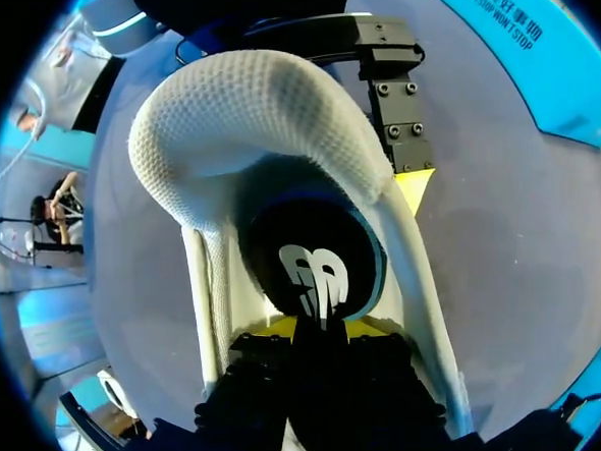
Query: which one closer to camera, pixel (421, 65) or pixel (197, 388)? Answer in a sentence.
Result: Pixel (421, 65) sits closer.
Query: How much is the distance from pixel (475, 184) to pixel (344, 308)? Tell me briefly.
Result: Around 12.8 cm.
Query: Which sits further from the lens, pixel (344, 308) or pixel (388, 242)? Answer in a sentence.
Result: It's pixel (344, 308).
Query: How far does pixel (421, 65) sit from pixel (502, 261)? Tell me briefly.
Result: Roughly 18.0 cm.
